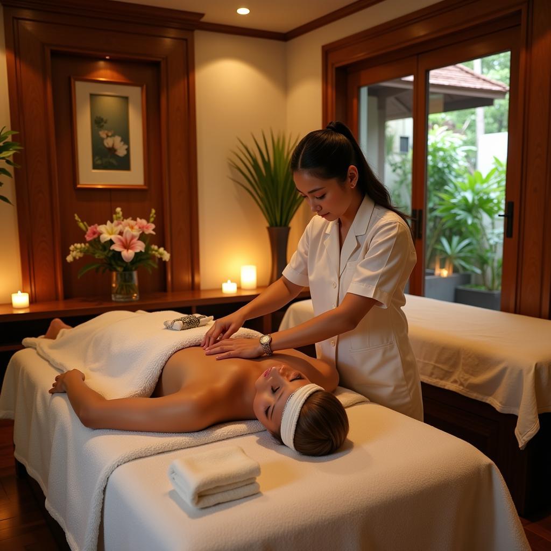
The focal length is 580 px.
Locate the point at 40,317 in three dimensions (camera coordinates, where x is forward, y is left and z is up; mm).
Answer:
(3328, 1338, -241)

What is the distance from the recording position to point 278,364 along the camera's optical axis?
182 centimetres

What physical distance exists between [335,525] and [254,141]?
3.40 m

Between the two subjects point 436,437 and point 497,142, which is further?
point 497,142

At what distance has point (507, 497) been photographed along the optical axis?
148 centimetres

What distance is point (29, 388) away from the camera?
2205 millimetres

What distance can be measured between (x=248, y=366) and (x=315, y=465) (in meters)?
0.43

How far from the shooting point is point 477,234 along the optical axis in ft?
10.8

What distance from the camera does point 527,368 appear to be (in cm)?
216

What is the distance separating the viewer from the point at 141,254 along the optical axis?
3549 mm

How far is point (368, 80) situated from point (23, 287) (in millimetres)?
2566

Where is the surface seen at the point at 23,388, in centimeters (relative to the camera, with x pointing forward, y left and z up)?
(227, 98, -44)

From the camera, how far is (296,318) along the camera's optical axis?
344 centimetres

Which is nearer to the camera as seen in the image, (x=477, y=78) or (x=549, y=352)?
(x=549, y=352)

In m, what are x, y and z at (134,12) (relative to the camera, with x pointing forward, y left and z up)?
(3.69, 0.89, 1.66)

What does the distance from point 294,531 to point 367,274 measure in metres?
0.78

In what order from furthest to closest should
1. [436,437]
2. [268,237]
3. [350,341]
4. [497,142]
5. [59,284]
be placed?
1. [268,237]
2. [59,284]
3. [497,142]
4. [350,341]
5. [436,437]

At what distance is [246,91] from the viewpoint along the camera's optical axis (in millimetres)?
4223

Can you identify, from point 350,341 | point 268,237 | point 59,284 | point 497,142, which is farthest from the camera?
point 268,237

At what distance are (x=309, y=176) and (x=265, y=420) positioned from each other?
711mm

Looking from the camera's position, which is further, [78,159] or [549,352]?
[78,159]

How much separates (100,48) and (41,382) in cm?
239

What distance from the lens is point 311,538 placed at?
1.22 metres
